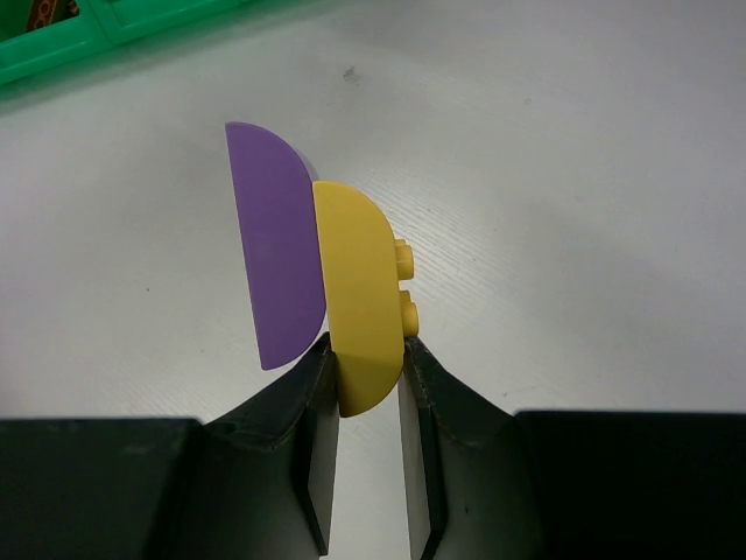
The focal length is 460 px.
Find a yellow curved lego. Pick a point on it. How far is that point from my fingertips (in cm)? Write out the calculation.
Where the fingertips would meet: at (369, 342), depth: about 14.9 cm
Yellow curved lego: at (364, 261), depth: about 11.8 cm
Ahead = object depth - fingertip depth = 11.8 - 14.9 = -3.1 cm
Right of the fingertips: about -0.1 cm
Down from the fingertips: about -2.5 cm
Total distance = sqrt(ahead^2 + right^2 + down^2) = sqrt((-3.1)^2 + (-0.1)^2 + (-2.5)^2) = 4.0 cm
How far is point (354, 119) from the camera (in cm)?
36.3
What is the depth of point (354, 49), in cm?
38.0
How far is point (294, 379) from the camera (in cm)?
10.2
